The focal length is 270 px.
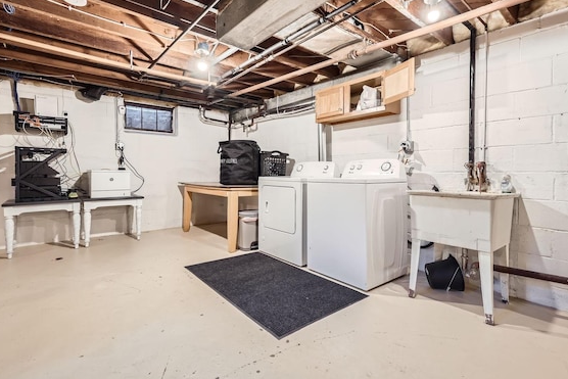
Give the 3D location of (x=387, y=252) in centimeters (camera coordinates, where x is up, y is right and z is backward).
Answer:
(-56, 92, -242)

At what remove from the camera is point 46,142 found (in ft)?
11.7

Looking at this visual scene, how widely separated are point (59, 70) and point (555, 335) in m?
5.30

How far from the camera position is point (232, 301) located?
2053 millimetres

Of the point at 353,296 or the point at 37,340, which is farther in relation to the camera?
the point at 353,296

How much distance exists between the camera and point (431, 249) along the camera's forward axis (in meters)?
2.67

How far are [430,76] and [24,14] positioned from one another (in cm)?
369

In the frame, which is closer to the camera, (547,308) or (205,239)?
(547,308)

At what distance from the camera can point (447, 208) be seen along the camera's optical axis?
1946mm

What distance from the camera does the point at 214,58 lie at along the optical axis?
9.80ft

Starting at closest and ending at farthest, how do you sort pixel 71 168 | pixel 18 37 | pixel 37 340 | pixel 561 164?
pixel 37 340 → pixel 561 164 → pixel 18 37 → pixel 71 168

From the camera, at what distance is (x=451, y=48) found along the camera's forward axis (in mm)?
2463

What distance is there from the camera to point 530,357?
148 centimetres

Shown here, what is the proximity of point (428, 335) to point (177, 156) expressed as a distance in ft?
14.3

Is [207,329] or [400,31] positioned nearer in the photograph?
[207,329]

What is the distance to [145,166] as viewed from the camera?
4.37 metres

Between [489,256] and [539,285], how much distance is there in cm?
73

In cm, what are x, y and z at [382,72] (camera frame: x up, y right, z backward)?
(117, 98, -266)

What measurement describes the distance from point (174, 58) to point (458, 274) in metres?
3.68

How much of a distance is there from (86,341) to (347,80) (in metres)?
3.49

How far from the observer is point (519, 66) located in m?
2.10

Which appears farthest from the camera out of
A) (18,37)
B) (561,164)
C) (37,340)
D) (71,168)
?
(71,168)

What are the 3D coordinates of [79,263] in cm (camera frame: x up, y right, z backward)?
(-78, -218, -286)
